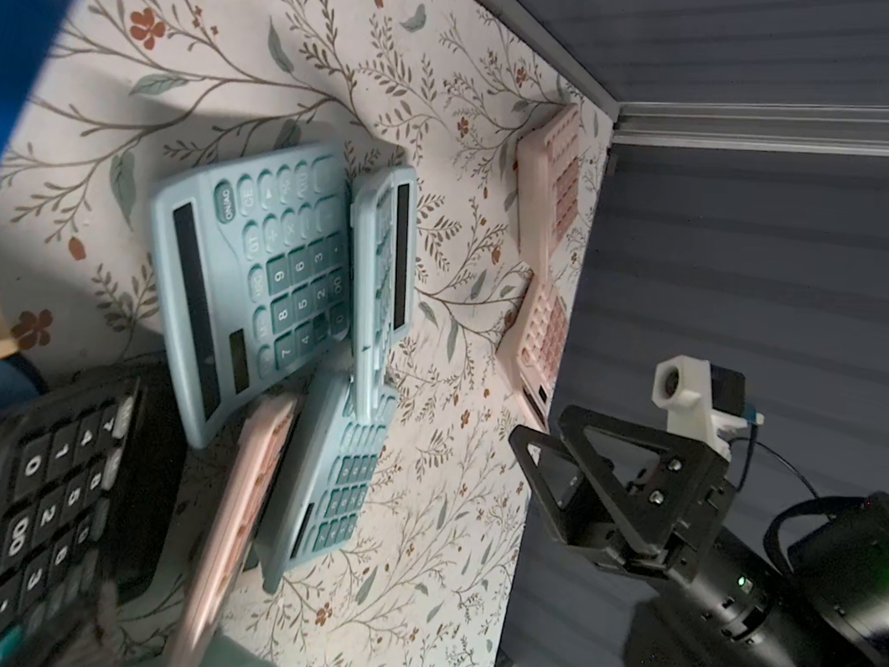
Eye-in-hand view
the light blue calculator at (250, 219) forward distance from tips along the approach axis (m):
0.21
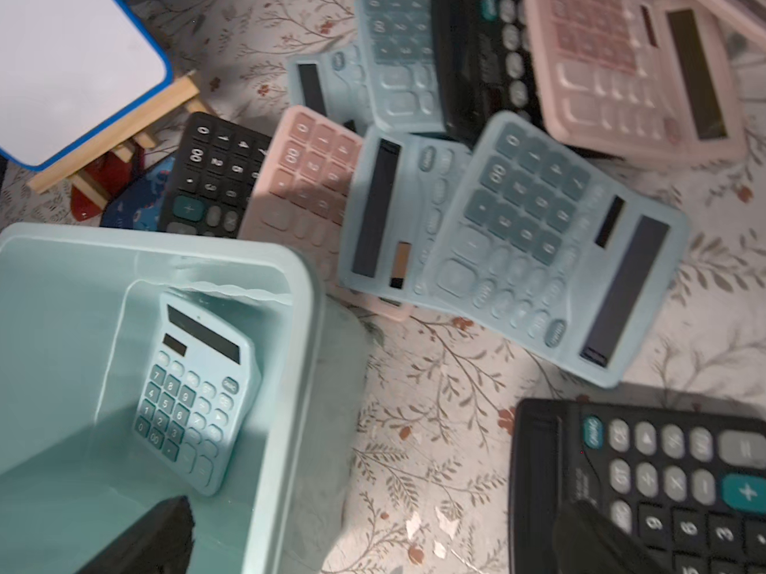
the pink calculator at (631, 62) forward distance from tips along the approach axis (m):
0.23
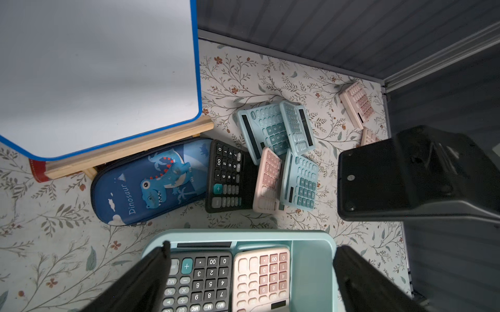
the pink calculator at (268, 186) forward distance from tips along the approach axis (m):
0.23
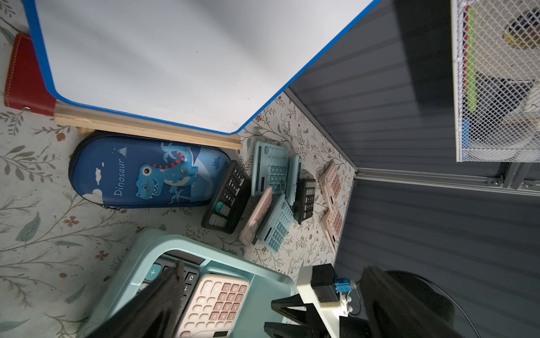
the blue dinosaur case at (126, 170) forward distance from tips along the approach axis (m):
0.18
